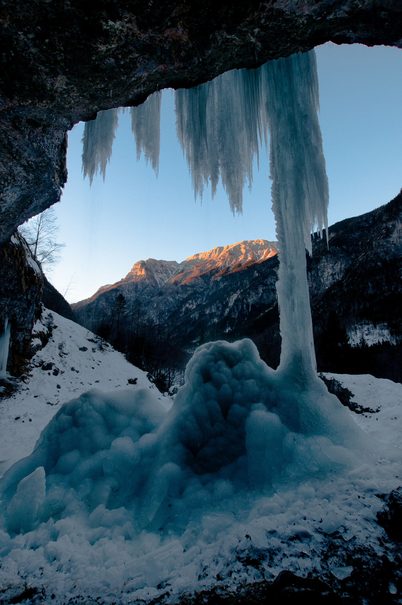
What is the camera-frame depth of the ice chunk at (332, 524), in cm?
173.4
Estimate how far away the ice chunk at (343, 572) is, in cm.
133.5
